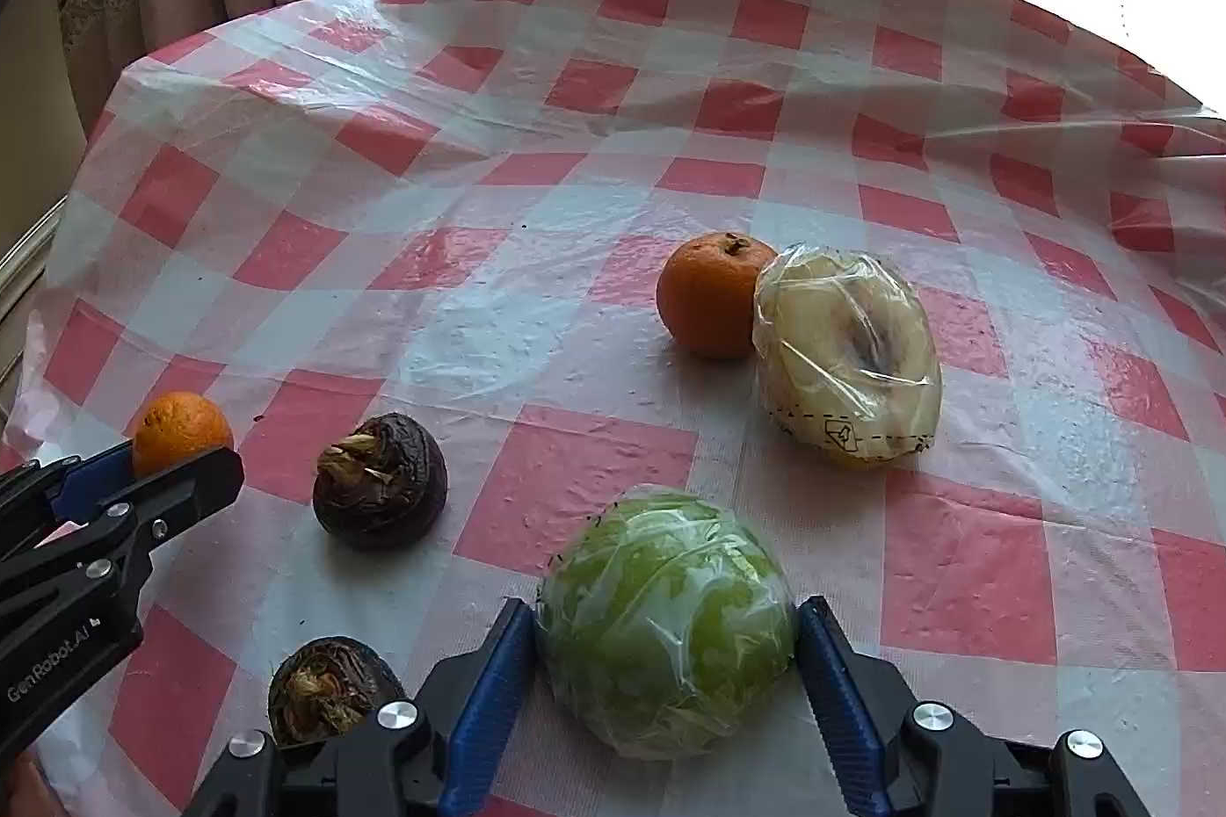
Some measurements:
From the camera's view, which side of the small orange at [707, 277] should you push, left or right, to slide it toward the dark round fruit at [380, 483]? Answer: right
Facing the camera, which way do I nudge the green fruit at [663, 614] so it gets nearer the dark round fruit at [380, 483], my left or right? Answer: right
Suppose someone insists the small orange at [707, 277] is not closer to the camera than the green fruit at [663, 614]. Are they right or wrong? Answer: right
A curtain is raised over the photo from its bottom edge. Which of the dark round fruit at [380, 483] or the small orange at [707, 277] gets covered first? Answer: the dark round fruit
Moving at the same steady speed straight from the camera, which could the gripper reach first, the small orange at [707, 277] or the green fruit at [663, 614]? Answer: the green fruit
